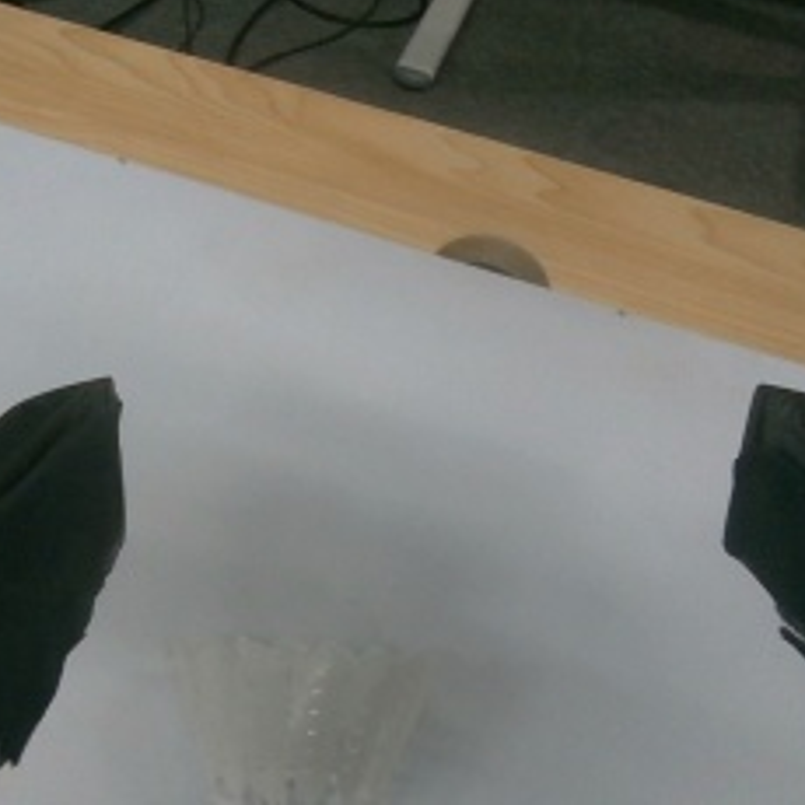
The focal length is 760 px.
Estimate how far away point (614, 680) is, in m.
0.216
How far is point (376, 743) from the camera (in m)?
0.202
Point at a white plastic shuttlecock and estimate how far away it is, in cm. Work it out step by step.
Location: (306, 708)
Opposite edges: (197, 721), (414, 721)
Size in the image = 414 - 197 = 217 px
Physical size ≈ 5.8 cm
Depth = focal length × physical size / size in the image = 760 × 5.8 / 217 = 20.3 cm
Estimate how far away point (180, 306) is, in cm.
26.7
